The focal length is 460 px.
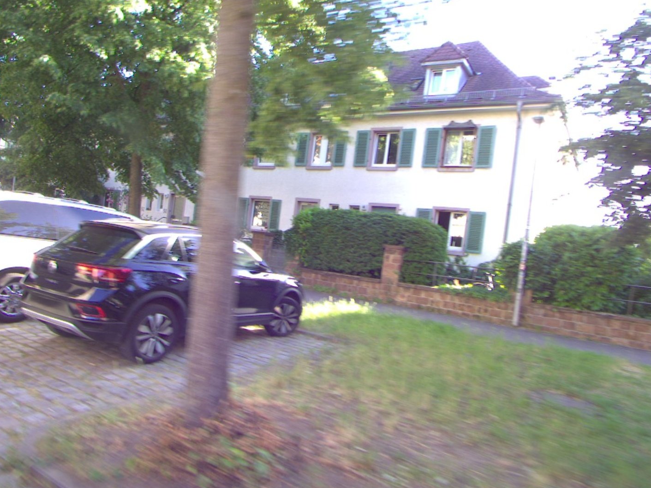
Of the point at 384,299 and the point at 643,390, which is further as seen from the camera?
the point at 384,299

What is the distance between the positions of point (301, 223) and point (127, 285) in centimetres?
970

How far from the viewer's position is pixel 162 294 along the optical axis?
5.20m

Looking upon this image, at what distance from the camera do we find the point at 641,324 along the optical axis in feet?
30.8

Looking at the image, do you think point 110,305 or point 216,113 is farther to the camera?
point 110,305

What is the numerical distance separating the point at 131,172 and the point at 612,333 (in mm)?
12546

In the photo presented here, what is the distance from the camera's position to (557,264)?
10.6m

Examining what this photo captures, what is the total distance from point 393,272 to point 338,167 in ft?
23.3

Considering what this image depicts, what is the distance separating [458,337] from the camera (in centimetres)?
777

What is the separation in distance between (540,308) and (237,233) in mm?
9462

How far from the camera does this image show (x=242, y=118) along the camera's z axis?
112 inches

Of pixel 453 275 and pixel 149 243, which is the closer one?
pixel 149 243

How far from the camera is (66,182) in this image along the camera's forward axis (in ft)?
44.5

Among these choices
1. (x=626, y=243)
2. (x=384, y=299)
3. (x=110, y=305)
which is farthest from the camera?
(x=384, y=299)

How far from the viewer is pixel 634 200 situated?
6249mm

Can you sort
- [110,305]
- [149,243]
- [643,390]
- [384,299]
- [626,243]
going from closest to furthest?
[110,305], [149,243], [643,390], [626,243], [384,299]

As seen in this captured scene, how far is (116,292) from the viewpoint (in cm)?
473

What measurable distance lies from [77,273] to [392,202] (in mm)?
13428

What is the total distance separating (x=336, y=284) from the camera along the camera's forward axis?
13413 millimetres

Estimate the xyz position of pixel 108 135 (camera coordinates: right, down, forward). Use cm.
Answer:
(-660, -315, 1410)

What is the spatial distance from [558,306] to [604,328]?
3.28 feet

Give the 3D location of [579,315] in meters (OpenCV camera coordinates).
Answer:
(5.66, 1.54, 10.03)

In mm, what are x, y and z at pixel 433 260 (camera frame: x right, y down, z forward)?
(2917, 430, 12299)
